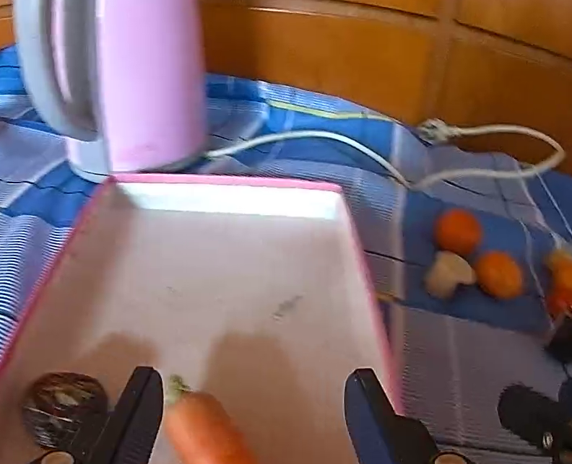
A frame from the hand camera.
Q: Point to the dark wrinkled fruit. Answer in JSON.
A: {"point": [61, 408]}
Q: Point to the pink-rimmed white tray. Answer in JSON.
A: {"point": [235, 183]}
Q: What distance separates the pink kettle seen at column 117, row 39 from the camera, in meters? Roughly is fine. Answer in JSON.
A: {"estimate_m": 0.31}
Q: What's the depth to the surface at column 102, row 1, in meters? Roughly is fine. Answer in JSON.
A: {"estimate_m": 0.29}
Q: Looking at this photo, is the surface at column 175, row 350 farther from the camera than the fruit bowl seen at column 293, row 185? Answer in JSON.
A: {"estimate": null}
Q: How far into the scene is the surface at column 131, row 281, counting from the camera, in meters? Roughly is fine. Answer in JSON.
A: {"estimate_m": 0.28}
